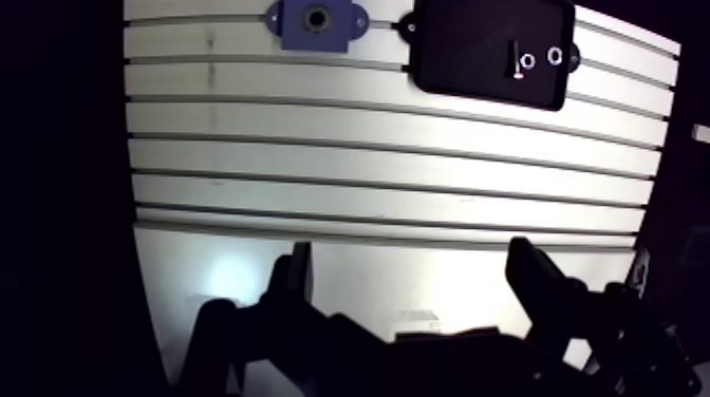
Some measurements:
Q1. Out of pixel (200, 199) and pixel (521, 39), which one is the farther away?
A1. pixel (200, 199)

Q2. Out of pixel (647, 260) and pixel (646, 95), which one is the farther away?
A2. pixel (647, 260)

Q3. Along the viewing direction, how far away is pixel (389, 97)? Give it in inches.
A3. 18.6 in

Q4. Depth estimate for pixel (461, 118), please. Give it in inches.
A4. 19.0 in

